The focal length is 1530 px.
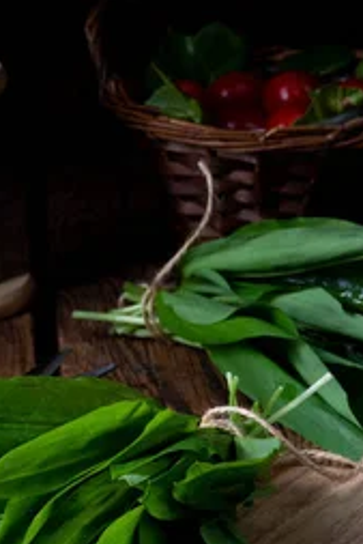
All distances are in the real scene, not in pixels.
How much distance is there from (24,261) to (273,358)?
700 mm

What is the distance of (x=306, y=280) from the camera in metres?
2.05

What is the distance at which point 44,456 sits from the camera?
1419 millimetres

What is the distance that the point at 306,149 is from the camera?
2264 millimetres

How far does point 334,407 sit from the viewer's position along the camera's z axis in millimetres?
1806

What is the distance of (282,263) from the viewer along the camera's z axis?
2041mm

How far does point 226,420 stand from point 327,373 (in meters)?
0.21

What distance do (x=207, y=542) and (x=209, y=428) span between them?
0.62 feet

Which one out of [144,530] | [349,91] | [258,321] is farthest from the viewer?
[349,91]

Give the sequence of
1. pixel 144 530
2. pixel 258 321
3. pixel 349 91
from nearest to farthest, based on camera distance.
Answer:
pixel 144 530, pixel 258 321, pixel 349 91

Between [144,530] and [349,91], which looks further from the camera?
[349,91]

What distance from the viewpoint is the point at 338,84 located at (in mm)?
2368

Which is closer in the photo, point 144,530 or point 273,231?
point 144,530

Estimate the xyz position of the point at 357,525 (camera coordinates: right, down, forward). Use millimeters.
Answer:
(175, 253, 1544)

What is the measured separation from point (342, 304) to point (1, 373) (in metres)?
0.49

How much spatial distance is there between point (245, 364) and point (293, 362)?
0.21ft

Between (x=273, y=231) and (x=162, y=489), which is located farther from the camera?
(x=273, y=231)

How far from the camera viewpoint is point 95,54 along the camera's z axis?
247 centimetres

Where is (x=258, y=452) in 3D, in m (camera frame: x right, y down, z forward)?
(0.08, 0.18, 1.53)

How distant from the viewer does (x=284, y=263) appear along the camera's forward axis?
2040mm

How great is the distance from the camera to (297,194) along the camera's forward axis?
2.34 m

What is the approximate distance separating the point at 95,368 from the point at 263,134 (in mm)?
435

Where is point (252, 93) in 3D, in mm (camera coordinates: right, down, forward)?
(115, -290, 2500)
